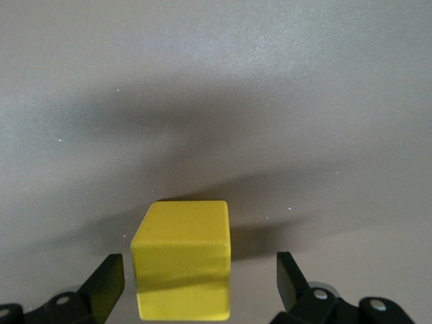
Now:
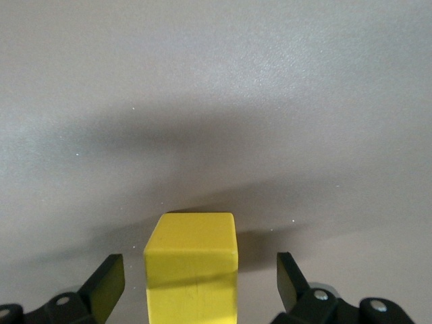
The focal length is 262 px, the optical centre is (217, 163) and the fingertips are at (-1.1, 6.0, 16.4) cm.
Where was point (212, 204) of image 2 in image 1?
[205, 192]
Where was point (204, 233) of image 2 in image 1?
[195, 223]
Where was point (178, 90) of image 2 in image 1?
[166, 69]
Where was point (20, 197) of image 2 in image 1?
[1, 185]
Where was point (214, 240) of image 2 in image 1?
[206, 231]
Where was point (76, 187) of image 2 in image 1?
[61, 175]
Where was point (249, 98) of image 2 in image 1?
[243, 78]
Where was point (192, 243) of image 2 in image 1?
[182, 235]
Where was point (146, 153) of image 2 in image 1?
[133, 139]
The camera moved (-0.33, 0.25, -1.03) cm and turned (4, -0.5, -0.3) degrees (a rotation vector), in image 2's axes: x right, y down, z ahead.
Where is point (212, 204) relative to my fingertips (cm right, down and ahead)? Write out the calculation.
In image 1: (205, 192)
Lens distortion: small
Corrected for the turn = (205, 192) rotated by (-4, 0.5, 0.3) degrees = (207, 211)
Disparity in y = 211 - 204 = 7 px, too small to triangulate
Depth by eye: about 18.3 cm
Right of the camera = (x - centre x) * depth / focal length = (212 - 217) * 18.3 / 262 = -0.3 cm
Down from the camera = (y - centre y) * depth / focal length = (204 - 163) * 18.3 / 262 = 2.9 cm
Offset = (right, down, depth) - fingertips = (-0.3, 2.9, 18.3) - (-1.1, 6.0, 16.4) = (0.8, -3.1, 1.9) cm
Would the fingertips close on that exact spot? no
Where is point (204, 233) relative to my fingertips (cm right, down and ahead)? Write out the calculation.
In image 1: (195, 223)
Lens distortion: small
Corrected for the turn = (195, 223) rotated by (-4, 0.5, 0.3) degrees = (197, 242)
Disparity in y = 242 - 233 = 9 px, too small to triangulate
Depth by eye: about 15.6 cm
Right of the camera = (x - centre x) * depth / focal length = (204 - 217) * 15.6 / 262 = -0.8 cm
Down from the camera = (y - centre y) * depth / focal length = (233 - 163) * 15.6 / 262 = 4.2 cm
Offset = (right, down, depth) - fingertips = (-0.8, 4.2, 15.6) - (-1.1, 6.0, 16.4) = (0.3, -1.8, -0.8) cm
Would the fingertips close on that exact spot? no
